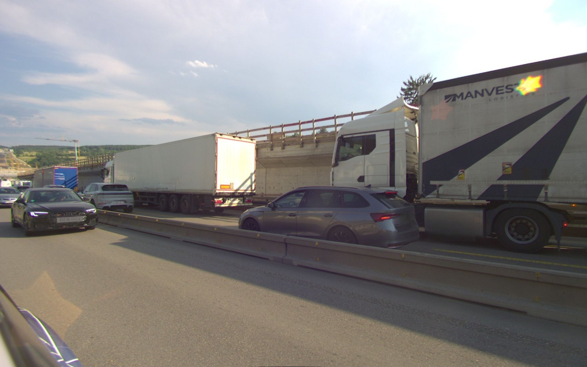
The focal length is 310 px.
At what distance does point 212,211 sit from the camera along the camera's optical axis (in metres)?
15.4

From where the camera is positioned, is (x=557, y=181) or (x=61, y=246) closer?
(x=557, y=181)

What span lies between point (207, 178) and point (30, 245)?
7663 mm

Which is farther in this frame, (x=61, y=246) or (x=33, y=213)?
(x=33, y=213)

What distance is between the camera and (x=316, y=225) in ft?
20.7

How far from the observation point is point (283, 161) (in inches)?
822

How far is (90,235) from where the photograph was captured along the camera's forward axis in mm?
9478

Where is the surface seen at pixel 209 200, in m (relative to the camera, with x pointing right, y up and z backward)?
(-3.86, -0.85, -14.78)

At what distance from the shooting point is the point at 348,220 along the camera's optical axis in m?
5.86

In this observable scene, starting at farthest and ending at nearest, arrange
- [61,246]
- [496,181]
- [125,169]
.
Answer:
[125,169], [61,246], [496,181]

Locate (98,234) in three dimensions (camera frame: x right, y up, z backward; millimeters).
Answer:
(-6090, -1602, -9737)

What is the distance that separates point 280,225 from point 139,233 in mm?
5484

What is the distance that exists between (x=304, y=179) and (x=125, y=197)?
10.8 metres

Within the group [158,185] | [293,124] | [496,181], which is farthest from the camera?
[293,124]

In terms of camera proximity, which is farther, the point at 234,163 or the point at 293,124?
the point at 293,124

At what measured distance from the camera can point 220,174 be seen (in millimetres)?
14079

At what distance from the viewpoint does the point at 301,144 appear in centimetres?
1949

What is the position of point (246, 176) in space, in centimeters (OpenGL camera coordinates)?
(-216, 31, -1538)

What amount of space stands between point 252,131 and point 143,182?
813 cm

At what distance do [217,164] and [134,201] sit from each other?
6.02 m

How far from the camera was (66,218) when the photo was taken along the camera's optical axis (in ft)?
34.3

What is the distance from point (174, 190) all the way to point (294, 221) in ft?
39.1

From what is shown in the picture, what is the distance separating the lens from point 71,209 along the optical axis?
10564 mm
